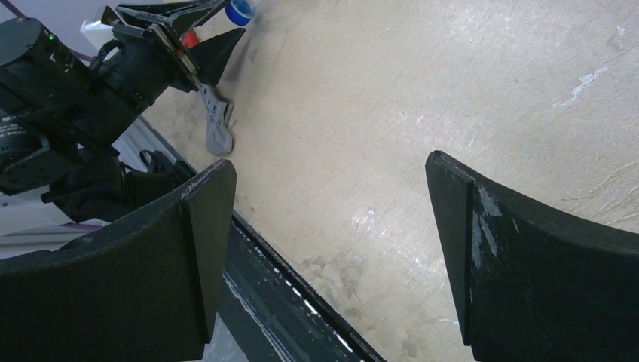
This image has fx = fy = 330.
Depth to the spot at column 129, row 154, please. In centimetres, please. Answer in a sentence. The spot at column 129, row 154 appears at a camera distance of 62.8 centimetres.
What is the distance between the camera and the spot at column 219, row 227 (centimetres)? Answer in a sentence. The distance from the camera to the spot at column 219, row 227 is 12.1 centimetres.
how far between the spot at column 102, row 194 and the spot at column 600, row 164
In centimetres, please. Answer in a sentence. The spot at column 102, row 194 and the spot at column 600, row 164 sit about 48.0 centimetres from each other.
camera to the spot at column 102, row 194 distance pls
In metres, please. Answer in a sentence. The camera is separated from the spot at column 102, row 194 by 0.399 metres.
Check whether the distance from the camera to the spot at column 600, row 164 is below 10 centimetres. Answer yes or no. No.
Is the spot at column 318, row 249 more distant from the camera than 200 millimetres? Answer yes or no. Yes.
